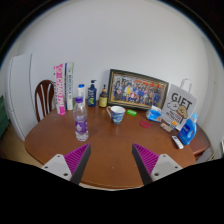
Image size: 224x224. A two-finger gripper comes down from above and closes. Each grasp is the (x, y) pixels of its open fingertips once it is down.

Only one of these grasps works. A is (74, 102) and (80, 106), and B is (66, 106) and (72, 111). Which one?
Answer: A

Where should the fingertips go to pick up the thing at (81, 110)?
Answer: [[73, 103], [85, 105]]

